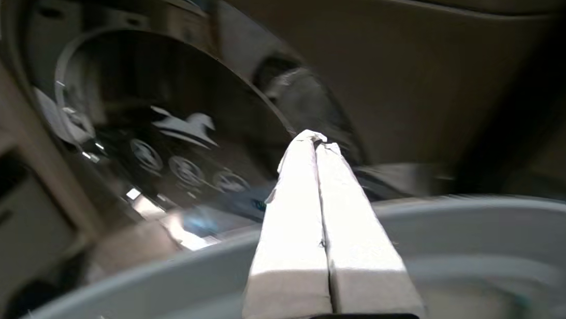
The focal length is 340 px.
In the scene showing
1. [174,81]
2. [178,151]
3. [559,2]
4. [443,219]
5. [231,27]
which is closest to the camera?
[443,219]

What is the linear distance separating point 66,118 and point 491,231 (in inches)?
22.73

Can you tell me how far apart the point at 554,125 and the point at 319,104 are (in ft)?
0.672

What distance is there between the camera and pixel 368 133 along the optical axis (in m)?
0.350

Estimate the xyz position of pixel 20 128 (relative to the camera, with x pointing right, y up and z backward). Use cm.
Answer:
(-50.8, 5.9, -65.4)

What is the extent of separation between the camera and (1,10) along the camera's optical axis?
0.414 meters

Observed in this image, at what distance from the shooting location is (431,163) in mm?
354

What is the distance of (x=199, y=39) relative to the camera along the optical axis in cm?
33.5

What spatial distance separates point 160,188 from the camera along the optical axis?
1.889ft

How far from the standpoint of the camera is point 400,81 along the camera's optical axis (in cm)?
29.2

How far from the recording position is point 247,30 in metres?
0.304

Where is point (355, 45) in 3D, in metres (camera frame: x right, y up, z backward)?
(0.059, 0.093, -0.280)

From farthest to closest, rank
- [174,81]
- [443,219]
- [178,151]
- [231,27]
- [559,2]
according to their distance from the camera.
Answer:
1. [178,151]
2. [174,81]
3. [231,27]
4. [559,2]
5. [443,219]

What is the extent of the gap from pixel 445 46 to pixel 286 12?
127 mm

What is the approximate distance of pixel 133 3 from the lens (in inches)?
13.26

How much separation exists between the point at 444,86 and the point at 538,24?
0.073 m

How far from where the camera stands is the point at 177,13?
322mm

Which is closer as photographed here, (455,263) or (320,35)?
(455,263)

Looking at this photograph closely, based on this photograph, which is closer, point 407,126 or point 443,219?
point 443,219

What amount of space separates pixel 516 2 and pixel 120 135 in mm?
512

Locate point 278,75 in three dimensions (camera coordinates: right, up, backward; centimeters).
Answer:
(-0.5, 8.2, -33.3)

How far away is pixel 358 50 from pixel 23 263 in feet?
3.226

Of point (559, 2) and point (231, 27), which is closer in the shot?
point (559, 2)
